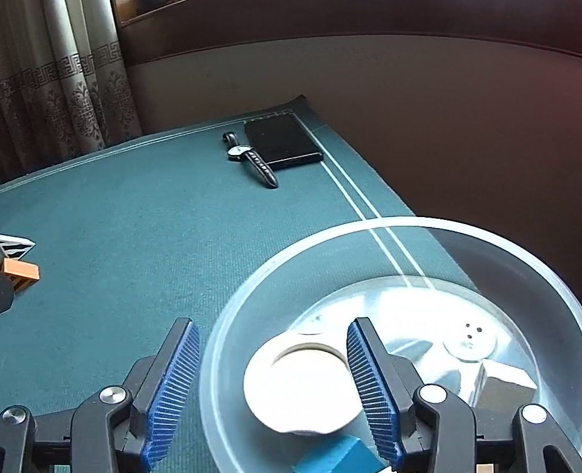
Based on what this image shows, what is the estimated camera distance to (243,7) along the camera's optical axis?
53.1 cm

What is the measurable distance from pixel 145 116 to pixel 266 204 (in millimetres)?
611

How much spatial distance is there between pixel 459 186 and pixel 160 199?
0.462 metres

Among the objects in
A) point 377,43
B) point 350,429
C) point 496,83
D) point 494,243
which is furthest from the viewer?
point 377,43

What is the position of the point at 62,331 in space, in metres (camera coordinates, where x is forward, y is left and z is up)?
(0.244, 0.188, -0.080)

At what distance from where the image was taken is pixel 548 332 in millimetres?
180

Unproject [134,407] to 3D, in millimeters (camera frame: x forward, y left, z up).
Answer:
(72, 37, -41)

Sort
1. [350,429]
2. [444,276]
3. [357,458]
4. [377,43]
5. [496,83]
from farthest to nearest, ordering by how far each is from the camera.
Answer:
[377,43] > [496,83] > [444,276] > [350,429] > [357,458]

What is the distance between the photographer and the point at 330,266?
255 mm

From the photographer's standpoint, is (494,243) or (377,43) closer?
(494,243)

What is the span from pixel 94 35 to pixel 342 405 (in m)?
0.873

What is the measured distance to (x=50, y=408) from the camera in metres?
0.187

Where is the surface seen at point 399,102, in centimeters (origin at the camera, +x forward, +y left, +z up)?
(52.1, -17.4, 21.1)

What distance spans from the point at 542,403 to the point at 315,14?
22.56 inches

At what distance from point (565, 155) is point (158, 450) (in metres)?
0.602

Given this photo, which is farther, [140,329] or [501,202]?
[501,202]

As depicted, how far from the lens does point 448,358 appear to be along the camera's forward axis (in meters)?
0.195

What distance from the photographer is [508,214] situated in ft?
1.724

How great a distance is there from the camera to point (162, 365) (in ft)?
0.293

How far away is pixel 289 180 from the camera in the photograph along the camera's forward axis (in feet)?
1.289

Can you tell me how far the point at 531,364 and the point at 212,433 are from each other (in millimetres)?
191

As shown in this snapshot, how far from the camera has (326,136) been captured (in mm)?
478

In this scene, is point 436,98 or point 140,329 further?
point 436,98
